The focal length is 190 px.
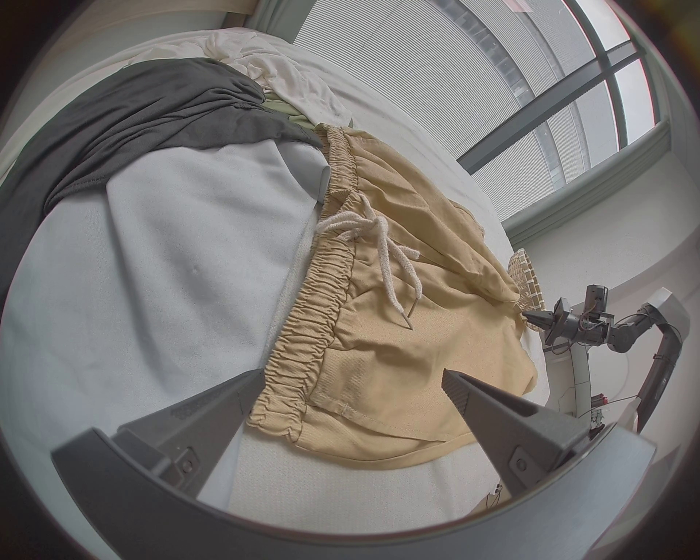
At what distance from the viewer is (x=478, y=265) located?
0.766 ft

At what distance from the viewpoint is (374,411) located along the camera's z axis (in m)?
0.11

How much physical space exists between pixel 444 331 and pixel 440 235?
0.10 m

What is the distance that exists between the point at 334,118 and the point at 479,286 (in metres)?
0.34

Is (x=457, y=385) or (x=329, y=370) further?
(x=329, y=370)

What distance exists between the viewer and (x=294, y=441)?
82 mm

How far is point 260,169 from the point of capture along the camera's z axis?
12.4 cm

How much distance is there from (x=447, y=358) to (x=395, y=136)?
18.93 inches

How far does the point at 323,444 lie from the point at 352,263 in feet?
0.40

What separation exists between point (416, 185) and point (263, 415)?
0.29 metres

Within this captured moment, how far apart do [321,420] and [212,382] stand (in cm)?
6.2

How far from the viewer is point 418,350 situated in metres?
0.14

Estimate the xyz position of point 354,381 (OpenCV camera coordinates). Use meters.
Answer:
(0.003, 0.063, 0.109)

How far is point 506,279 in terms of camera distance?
11.48 inches

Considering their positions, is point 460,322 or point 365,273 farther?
point 460,322

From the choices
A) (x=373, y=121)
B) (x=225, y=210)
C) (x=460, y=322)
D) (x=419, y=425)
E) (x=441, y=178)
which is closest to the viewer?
(x=225, y=210)

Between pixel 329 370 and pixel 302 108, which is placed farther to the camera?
pixel 302 108

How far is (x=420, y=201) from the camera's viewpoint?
0.19 m

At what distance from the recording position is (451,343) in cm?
18.9

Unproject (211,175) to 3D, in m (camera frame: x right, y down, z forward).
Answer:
(-0.090, -0.068, 0.096)

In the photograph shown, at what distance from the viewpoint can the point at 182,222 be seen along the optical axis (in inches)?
3.10

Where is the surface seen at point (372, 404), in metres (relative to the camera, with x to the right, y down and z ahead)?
(0.015, 0.082, 0.110)

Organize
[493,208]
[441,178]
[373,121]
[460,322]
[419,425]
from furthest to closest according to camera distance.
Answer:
[493,208] → [441,178] → [373,121] → [460,322] → [419,425]
